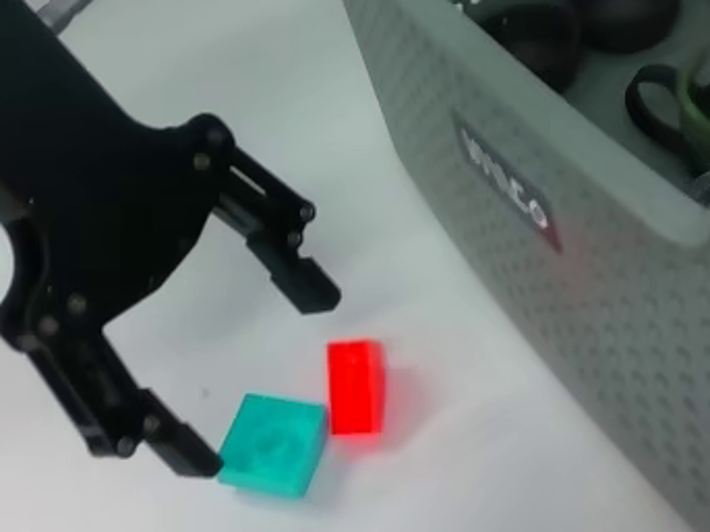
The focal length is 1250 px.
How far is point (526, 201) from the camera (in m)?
0.341
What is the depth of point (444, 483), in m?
0.400
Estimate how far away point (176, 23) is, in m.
0.640
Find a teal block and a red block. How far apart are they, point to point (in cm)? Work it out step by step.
Teal block: pixel (274, 444), depth ≈ 41.4 cm
Red block: pixel (352, 361), depth ≈ 41.8 cm
Offset across the image ≈ 3.7 cm
Depth offset = 41.8 − 41.4 = 0.4 cm
Straight-line distance = √(offset across the image² + depth offset²) = √(3.7² + 0.4²) = 3.7 cm
